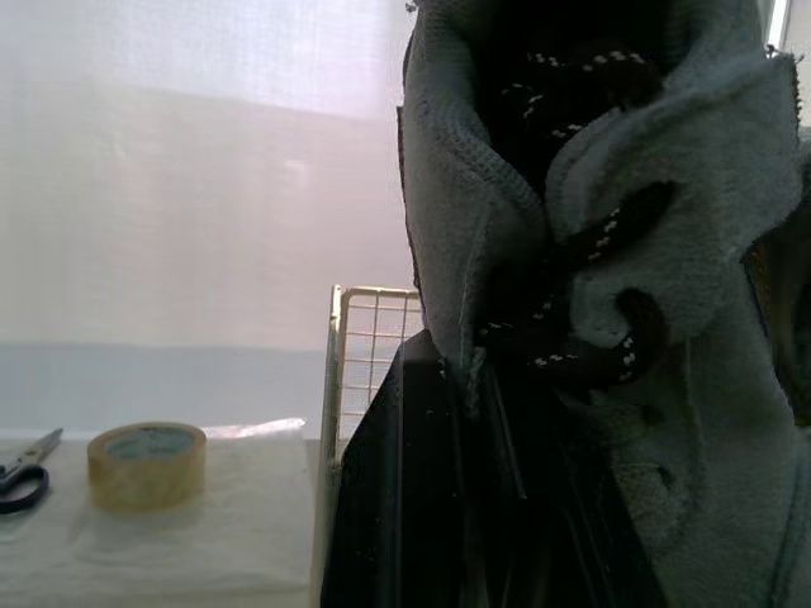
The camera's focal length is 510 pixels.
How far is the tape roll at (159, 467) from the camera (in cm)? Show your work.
Actual size ≈ 10.3 cm
Edges: (88, 467), (204, 467)
Apparent size = 204 − 88 = 116 px
Depth = focal length × actual size / apparent size = 510 × 10.3 / 116 = 45.3 cm
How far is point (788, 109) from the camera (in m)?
0.06
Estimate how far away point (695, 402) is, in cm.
7.6
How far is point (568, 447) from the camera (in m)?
0.06
